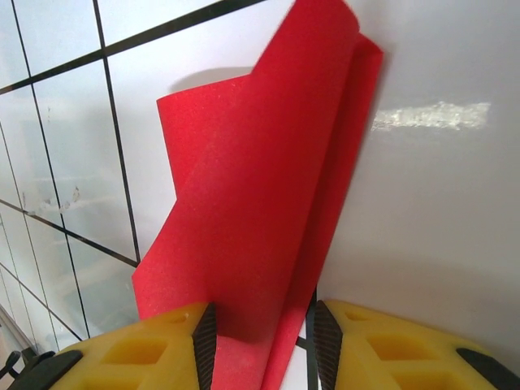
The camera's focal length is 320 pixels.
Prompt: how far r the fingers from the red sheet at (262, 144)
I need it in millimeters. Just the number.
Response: 52

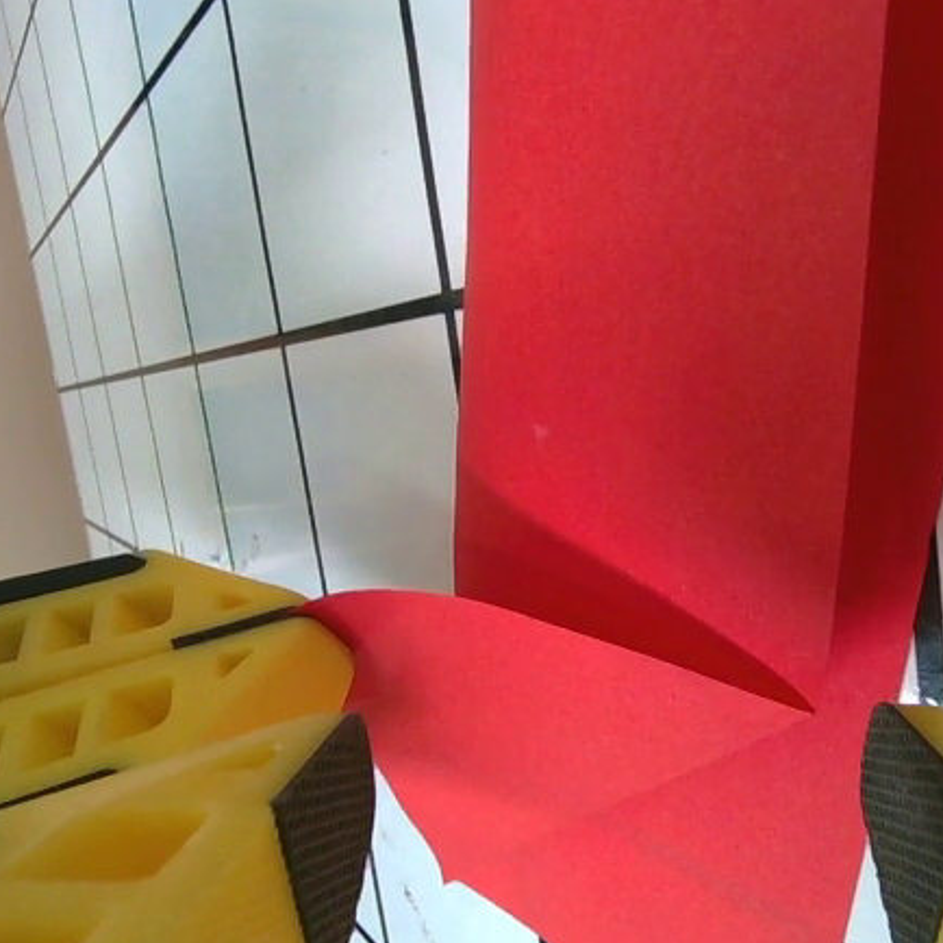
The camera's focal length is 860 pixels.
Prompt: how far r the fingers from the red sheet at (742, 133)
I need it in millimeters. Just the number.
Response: 72

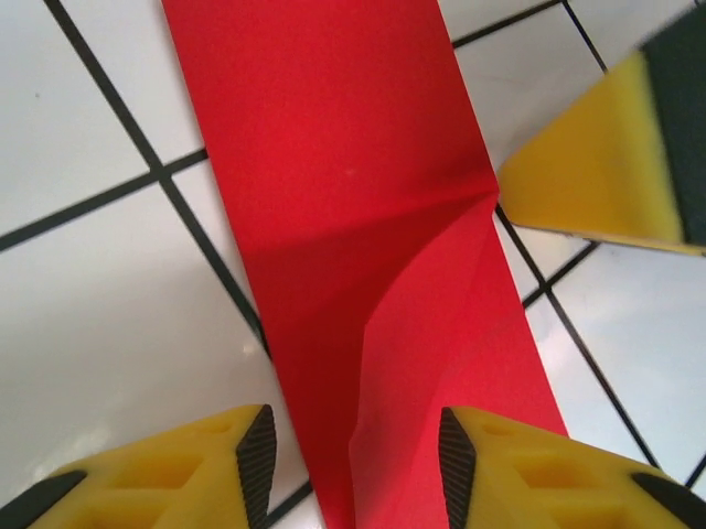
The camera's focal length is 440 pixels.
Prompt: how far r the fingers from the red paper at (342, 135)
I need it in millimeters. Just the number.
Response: 97

